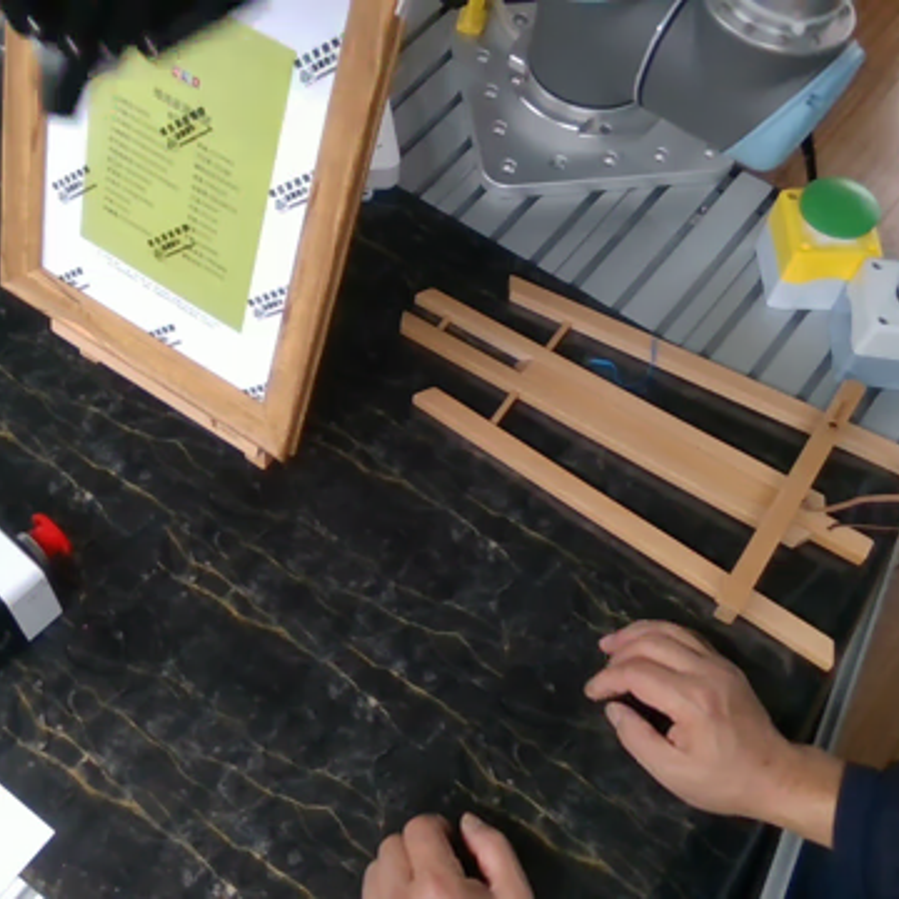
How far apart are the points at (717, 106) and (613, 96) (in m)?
0.110
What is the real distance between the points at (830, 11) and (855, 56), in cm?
5.8
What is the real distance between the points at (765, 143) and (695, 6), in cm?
11.9
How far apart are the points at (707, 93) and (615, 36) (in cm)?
8.8
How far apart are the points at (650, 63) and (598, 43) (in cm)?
4.7
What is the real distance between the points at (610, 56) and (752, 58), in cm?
12.2
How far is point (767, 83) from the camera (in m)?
0.860
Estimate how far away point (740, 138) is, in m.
0.898
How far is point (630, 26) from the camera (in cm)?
90.8
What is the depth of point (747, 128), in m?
0.888
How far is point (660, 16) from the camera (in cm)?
89.6
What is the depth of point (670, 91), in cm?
91.2
